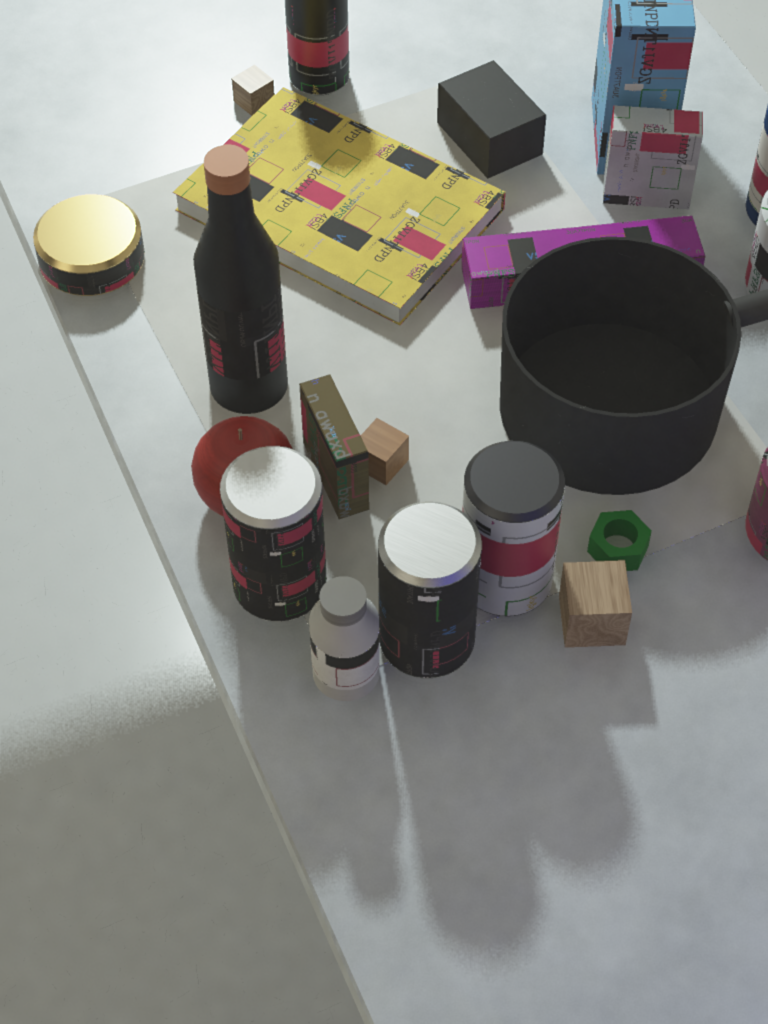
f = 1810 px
Please tell me whether the spot at (x=471, y=558) or the can at pixel (x=89, y=245) is farther from the camera. Tell me briefly.

The can at pixel (x=89, y=245) lies farther out.

how much behind the bottle at pixel (x=344, y=640) is the book at pixel (x=353, y=204)
Tell me briefly.

Around 1.0 feet, I think.

Tell me the distance between the can at pixel (x=89, y=245) and the bottle at pixel (x=344, y=640). Tell me briefly.

I'd say 1.4 feet.

